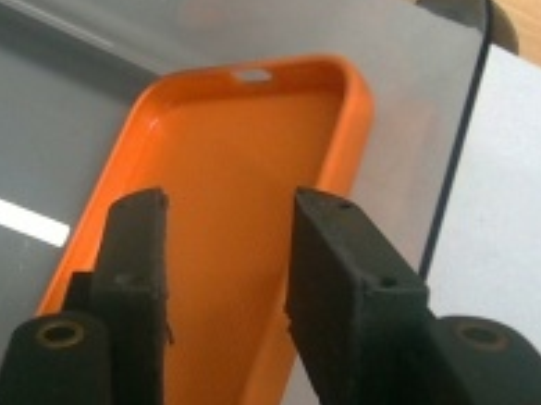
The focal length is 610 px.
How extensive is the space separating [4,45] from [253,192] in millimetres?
98

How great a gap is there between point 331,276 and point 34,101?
13.3cm

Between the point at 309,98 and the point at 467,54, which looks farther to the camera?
the point at 309,98

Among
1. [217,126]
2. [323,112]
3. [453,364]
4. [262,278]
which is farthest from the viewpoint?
[217,126]

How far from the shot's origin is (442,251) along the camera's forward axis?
0.22m

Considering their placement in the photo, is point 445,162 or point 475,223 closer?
point 445,162

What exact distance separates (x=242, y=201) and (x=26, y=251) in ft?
0.22

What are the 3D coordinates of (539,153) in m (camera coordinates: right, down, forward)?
(0.098, -0.018, 0.241)

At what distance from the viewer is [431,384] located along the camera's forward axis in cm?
7.1

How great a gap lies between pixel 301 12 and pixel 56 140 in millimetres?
100

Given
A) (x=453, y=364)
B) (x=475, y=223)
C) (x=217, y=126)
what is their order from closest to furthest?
(x=453, y=364), (x=217, y=126), (x=475, y=223)

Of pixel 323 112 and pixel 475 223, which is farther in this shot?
pixel 475 223

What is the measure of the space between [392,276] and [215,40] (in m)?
0.15

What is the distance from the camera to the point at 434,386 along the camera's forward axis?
0.230 feet

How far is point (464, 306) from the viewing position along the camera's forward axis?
0.702 feet

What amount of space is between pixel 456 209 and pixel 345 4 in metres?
0.08

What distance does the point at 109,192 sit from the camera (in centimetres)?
17.3

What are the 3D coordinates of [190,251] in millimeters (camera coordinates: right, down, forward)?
(-21, 12, 154)

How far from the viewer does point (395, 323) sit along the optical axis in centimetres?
7.7

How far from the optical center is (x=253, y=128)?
0.16 m

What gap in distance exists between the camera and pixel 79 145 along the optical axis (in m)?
0.18

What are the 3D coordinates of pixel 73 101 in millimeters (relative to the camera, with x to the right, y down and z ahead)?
(-62, -32, 185)

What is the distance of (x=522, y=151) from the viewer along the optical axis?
23.9 centimetres
